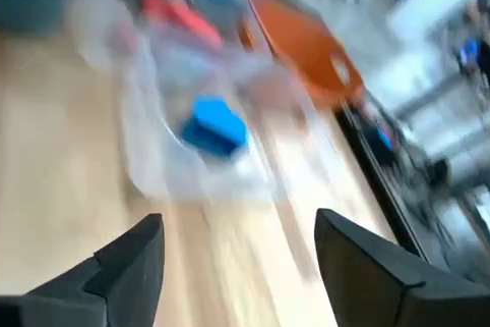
Operator: Give me the fingertip distance to the blue block near (213,125).
Robot: 21.7 cm
